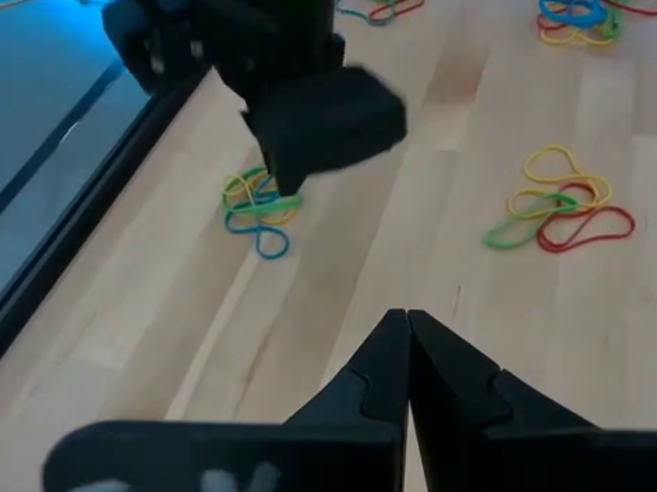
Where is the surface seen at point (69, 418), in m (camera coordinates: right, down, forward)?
(-0.178, 0.119, 0.314)

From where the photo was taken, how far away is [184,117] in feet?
1.543

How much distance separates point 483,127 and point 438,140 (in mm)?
44

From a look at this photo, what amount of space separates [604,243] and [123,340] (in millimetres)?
370

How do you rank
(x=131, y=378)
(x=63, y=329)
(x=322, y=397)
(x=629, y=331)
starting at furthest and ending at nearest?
1. (x=63, y=329)
2. (x=131, y=378)
3. (x=629, y=331)
4. (x=322, y=397)

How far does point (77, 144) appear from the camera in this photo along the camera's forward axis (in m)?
1.944

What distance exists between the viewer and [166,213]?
0.404 meters

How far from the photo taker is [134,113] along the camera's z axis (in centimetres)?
46.0

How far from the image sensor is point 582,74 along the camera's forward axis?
431 millimetres

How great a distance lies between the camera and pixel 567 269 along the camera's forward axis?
0.324 meters

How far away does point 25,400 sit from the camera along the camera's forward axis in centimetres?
32.6

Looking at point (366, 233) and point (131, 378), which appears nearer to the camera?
point (131, 378)

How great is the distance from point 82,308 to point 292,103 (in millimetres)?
262

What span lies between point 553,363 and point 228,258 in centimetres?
25.2

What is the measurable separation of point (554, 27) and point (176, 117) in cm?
41.1

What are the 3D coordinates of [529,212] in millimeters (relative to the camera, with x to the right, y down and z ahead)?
(161, -27, 355)

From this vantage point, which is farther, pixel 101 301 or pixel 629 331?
pixel 101 301

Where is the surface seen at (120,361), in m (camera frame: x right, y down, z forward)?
(-0.151, 0.084, 0.333)

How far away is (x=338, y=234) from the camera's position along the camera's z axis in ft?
1.208

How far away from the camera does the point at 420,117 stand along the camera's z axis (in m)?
0.428

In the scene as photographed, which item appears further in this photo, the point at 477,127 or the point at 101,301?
the point at 477,127

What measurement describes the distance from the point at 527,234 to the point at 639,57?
25.2cm

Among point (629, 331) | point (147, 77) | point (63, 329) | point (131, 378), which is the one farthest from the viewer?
point (63, 329)
